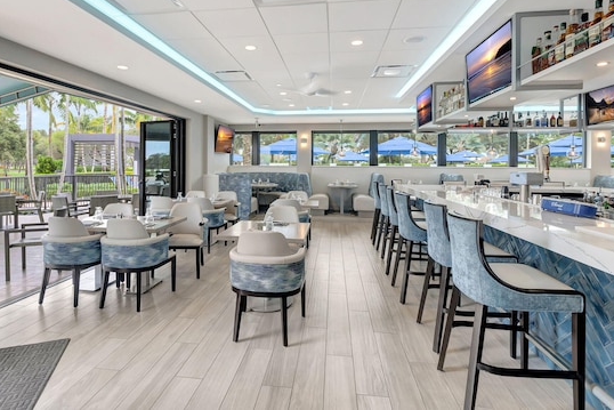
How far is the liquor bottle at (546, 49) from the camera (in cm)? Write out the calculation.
Edge pixels: (547, 30), (547, 67)
Real size ≈ 33.8 cm
Size in the image = 67 − 30 = 37 px
Focal length ≈ 350 px
Distance = focal length × real size ÷ size in the image = 350 × 33.8 ÷ 37 = 319.7 cm
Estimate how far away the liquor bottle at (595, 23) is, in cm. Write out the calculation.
Edge pixels: (598, 0), (593, 46)
Real size ≈ 33.7 cm
Size in the image = √((598 − 593)² + (46 − 0)²) = 46 px
Distance = focal length × real size ÷ size in the image = 350 × 33.7 ÷ 46 = 256.4 cm
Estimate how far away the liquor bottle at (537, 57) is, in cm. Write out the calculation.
Edge pixels: (537, 37), (535, 73)
Real size ≈ 33.8 cm
Size in the image = √((537 − 535)² + (73 − 37)²) = 36 px
Distance = focal length × real size ÷ size in the image = 350 × 33.8 ÷ 36 = 328.6 cm
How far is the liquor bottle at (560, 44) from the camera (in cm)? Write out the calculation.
Edge pixels: (561, 22), (559, 61)
Real size ≈ 32.6 cm
Size in the image = √((561 − 559)² + (61 − 22)²) = 39 px
Distance = focal length × real size ÷ size in the image = 350 × 32.6 ÷ 39 = 292.6 cm
